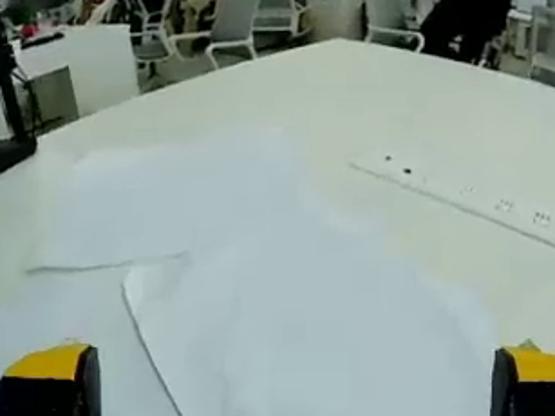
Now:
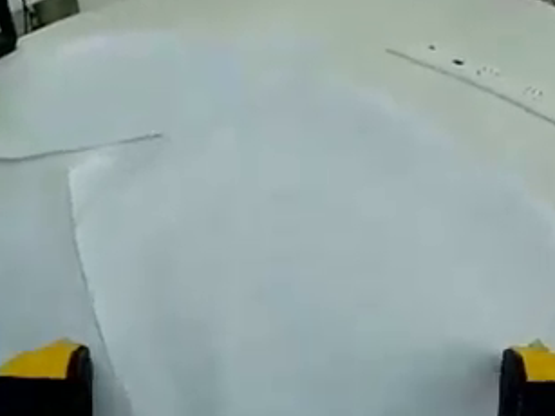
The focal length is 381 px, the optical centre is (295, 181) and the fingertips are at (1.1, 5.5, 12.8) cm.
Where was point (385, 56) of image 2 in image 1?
[350, 171]
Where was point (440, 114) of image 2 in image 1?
[389, 223]
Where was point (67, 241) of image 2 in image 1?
[136, 341]
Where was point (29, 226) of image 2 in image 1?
[100, 327]
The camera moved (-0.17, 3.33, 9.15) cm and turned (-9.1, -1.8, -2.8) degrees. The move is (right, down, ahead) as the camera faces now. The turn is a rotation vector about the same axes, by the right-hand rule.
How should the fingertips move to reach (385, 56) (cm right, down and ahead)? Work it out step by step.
Same point in image 1: (350, 171)
Lens distortion: too large to triangulate
Estimated depth ≈ 29.8 cm
Right of the camera ≈ 7.5 cm
Down from the camera ≈ -10.4 cm
From the fingertips = (right, down, depth) - fingertips = (7.5, -10.4, 29.8) - (1.1, 5.5, 12.8) = (6.4, -15.9, 17.0) cm
Between the fingers? no
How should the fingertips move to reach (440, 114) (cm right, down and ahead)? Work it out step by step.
Same point in image 1: (389, 223)
Lens distortion: too large to triangulate
Estimated depth ≈ 22.9 cm
Right of the camera ≈ 9.3 cm
Down from the camera ≈ -4.3 cm
From the fingertips = (right, down, depth) - fingertips = (9.3, -4.3, 22.9) - (1.1, 5.5, 12.8) = (8.2, -9.8, 10.1) cm
Between the fingers? no
